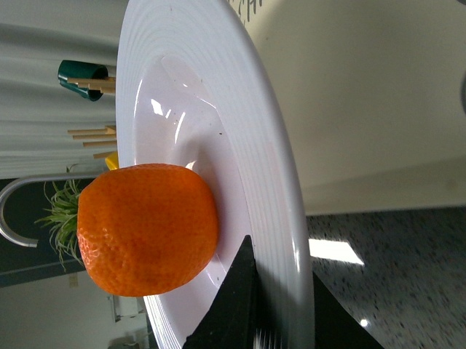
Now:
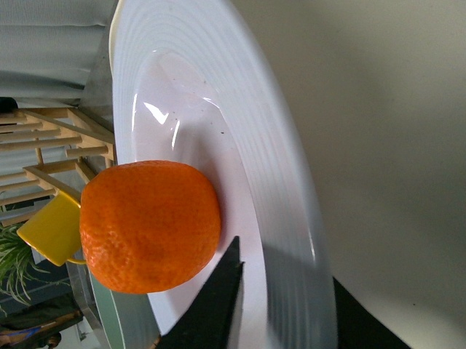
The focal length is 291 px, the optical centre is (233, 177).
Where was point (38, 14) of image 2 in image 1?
out of view
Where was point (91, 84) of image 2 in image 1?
hidden
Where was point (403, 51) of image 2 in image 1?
out of view
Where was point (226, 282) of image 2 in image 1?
on the gripper
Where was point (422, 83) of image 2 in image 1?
out of view
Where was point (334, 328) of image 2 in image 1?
on the gripper
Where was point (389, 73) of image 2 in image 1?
out of view
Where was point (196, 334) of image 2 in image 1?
on the gripper
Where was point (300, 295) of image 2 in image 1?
on the gripper
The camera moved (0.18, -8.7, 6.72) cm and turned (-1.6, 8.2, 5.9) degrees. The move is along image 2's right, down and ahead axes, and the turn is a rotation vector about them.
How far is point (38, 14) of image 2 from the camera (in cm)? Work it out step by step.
In image 1: out of view, so can't triangulate
Estimated depth: about 24.7 cm
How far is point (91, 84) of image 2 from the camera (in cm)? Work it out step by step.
In image 1: hidden, so can't triangulate
Estimated depth: about 40.6 cm
